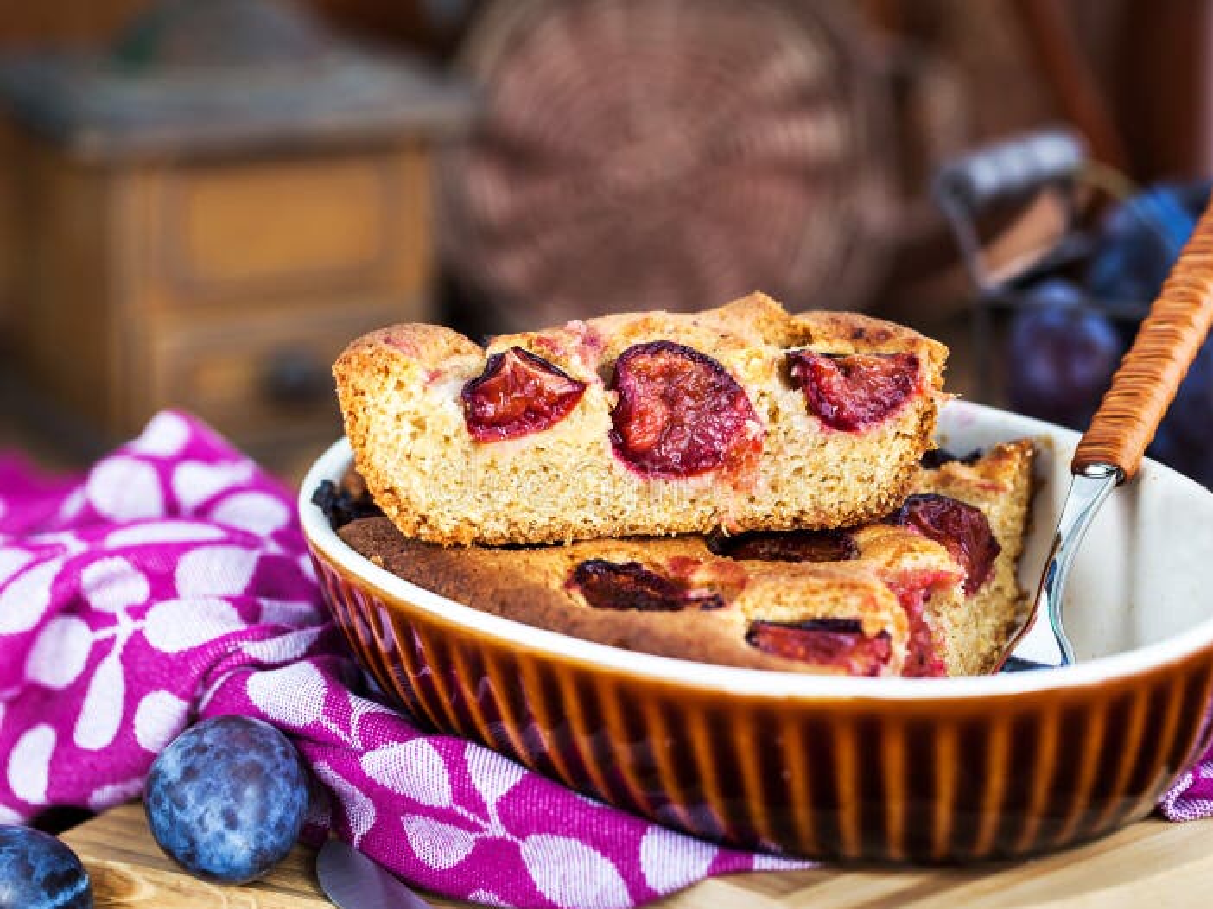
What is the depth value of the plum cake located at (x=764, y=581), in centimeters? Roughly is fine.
49 centimeters
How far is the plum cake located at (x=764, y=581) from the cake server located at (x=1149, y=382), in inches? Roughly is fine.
4 inches
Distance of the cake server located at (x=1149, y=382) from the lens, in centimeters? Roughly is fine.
53 centimeters
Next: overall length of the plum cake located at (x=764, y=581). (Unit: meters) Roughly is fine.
0.13 meters
